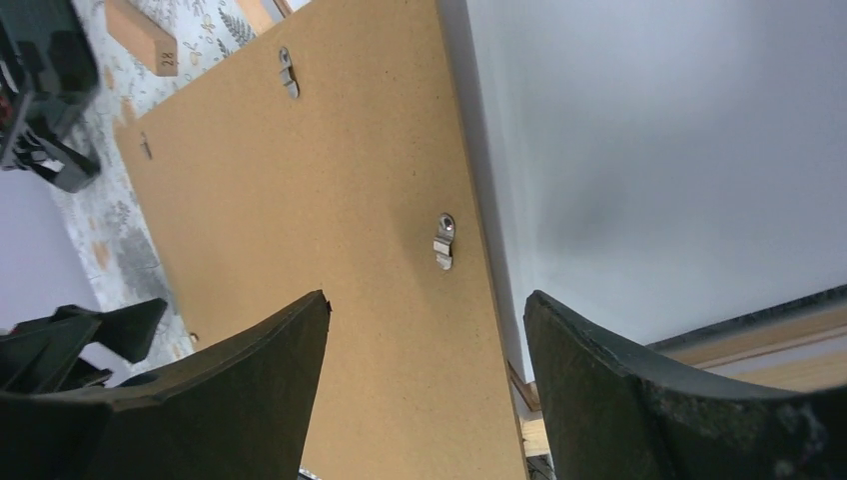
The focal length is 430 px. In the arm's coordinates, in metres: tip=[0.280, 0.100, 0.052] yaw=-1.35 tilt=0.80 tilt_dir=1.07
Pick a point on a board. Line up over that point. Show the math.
Board: pixel (295, 190)
Spot straight below the gripper: (465, 272)
Error right in the image ~ -0.109 m
Error up in the image ~ 0.015 m
Image right, in the arm's axes = (cos(yaw), sin(yaw)) = (cos(-1.35), sin(-1.35)) = (0.219, -0.976)
Image up, in the arm's axes = (-sin(yaw), cos(yaw)) = (0.976, 0.219)
Move = error right * image right + error up * image up = -0.109 * (0.219, -0.976) + 0.015 * (0.976, 0.219) = (-0.009, 0.110) m
Target = tip + move = (0.280, 0.100) + (-0.009, 0.110) = (0.271, 0.210) m
Length of the move = sqrt((-0.009)**2 + 0.110**2) = 0.110 m
Lined up before moving (within 0.02 m)? 0.110 >= 0.02, so no
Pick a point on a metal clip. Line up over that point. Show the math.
Metal clip: pixel (445, 235)
Spot straight below the gripper: (465, 272)
Error right in the image ~ -0.011 m
Error up in the image ~ 0.013 m
Image right, in the arm's axes = (cos(yaw), sin(yaw)) = (cos(-1.35), sin(-1.35)) = (0.219, -0.976)
Image up, in the arm's axes = (-sin(yaw), cos(yaw)) = (0.976, 0.219)
Move = error right * image right + error up * image up = -0.011 * (0.219, -0.976) + 0.013 * (0.976, 0.219) = (0.010, 0.014) m
Target = tip + move = (0.280, 0.100) + (0.010, 0.014) = (0.290, 0.114) m
Length of the move = sqrt(0.010**2 + 0.014**2) = 0.017 m
Lined up before moving (within 0.02 m)? 0.017 < 0.02, so yes
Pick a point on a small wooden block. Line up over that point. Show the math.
Small wooden block: pixel (142, 37)
Spot straight below the gripper: (465, 272)
Error right in the image ~ -0.270 m
Error up in the image ~ 0.098 m
Image right, in the arm's axes = (cos(yaw), sin(yaw)) = (cos(-1.35), sin(-1.35)) = (0.219, -0.976)
Image up, in the arm's axes = (-sin(yaw), cos(yaw)) = (0.976, 0.219)
Move = error right * image right + error up * image up = -0.270 * (0.219, -0.976) + 0.098 * (0.976, 0.219) = (0.037, 0.285) m
Target = tip + move = (0.280, 0.100) + (0.037, 0.285) = (0.317, 0.385) m
Length of the move = sqrt(0.037**2 + 0.285**2) = 0.287 m
Lined up before moving (within 0.02 m)? 0.287 >= 0.02, so no
